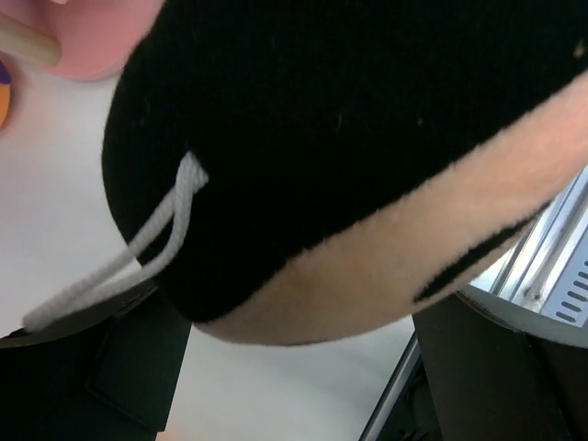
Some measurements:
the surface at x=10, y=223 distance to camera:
16.1 in
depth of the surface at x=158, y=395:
4.3 in
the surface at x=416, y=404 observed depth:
13.2 in
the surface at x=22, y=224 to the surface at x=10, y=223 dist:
0.6 in
